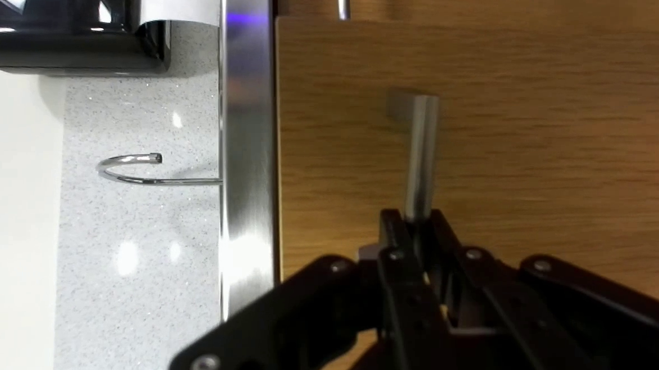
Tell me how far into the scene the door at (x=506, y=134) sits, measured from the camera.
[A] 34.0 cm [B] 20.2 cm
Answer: [B] 20.2 cm
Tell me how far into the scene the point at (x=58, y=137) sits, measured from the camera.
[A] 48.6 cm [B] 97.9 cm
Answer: [B] 97.9 cm
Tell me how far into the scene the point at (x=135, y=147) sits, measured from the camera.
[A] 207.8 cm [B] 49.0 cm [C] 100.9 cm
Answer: [C] 100.9 cm
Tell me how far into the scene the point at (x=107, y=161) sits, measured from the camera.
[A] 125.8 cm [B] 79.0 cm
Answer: [B] 79.0 cm
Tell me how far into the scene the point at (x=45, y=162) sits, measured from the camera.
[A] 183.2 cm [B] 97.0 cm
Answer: [B] 97.0 cm
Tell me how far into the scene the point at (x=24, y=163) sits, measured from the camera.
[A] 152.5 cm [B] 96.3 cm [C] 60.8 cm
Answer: [B] 96.3 cm
